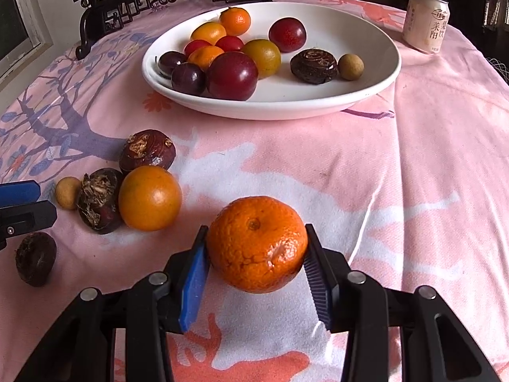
| required jaw opening for the large orange at <256, 241> | 1.6 inches |
| camera proximity the white plate vs the large orange at <256, 241> | the large orange |
| the drink can distance from lens | 8.8 inches |
